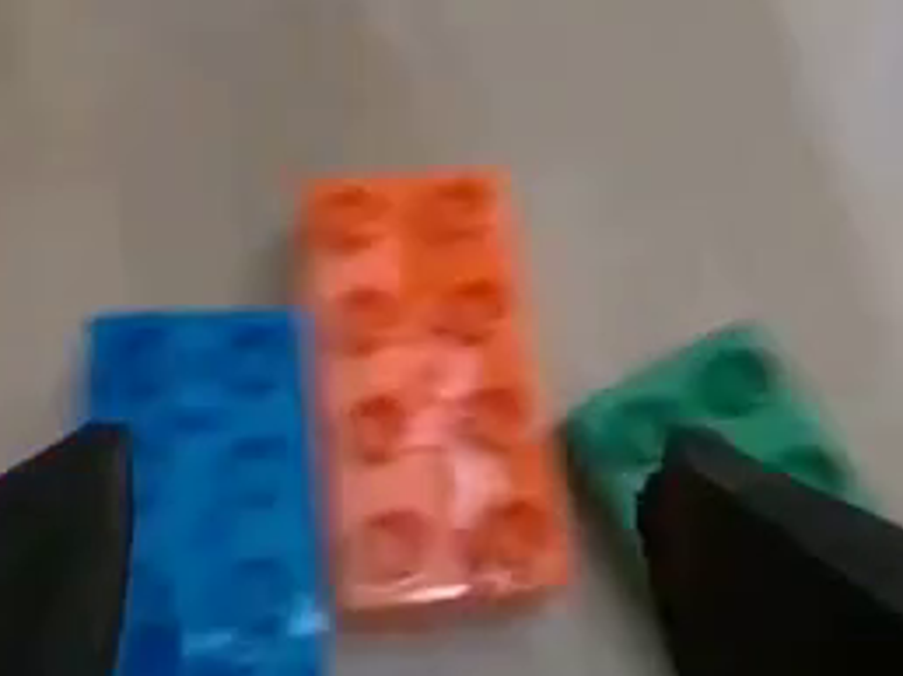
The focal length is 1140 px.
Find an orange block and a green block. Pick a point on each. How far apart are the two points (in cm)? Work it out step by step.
Orange block: pixel (446, 492), depth ≈ 15.4 cm
Green block: pixel (719, 387), depth ≈ 16.1 cm
Difference across the image ≈ 4.2 cm
Depth difference = 16.1 - 15.4 = 0.7 cm
Straight-line distance = √(difference across the image² + depth difference²) = √(4.2² + 0.7²) = 4.3 cm
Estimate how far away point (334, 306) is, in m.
0.164
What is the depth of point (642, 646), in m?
0.166
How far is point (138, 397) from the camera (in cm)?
15.8
